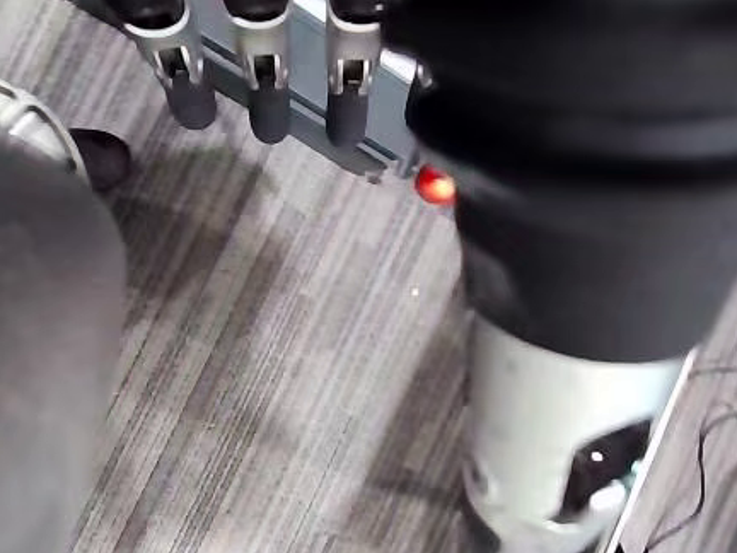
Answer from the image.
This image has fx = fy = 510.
[request] From where this photo was taken, how far away is the point at (x=519, y=470)?
[reply] 11 cm
[request] I need to know which of the point at (x=543, y=203) and the point at (x=388, y=273) is farther from the camera.
[reply] The point at (x=388, y=273)
[request] Can you tell how far the point at (x=521, y=86) is from the camera?
[reply] 6 cm
[request] the depth at the point at (x=435, y=214)?
[reply] 70 cm
[request] How much distance separates the camera from the point at (x=490, y=161)?
[reply] 7 cm
[request] How far from the camera would you say the point at (x=263, y=188) is?
[reply] 61 cm
